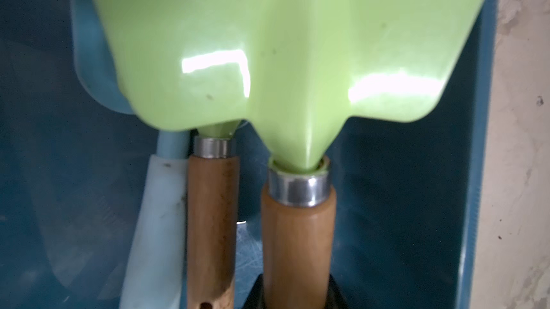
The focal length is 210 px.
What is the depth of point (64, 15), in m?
0.090
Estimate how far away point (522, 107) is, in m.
0.171
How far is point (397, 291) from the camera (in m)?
0.106
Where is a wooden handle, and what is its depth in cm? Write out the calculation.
Pixel: (212, 173)
Edge pixels: (187, 246), (235, 247)
Size in pixels = √((235 - 187)² + (247 - 246)²) = 48 px
True size ≈ 2.1 cm
Depth = focal length · true size / size in pixels = 210 · 2.1 / 48 = 9.2 cm
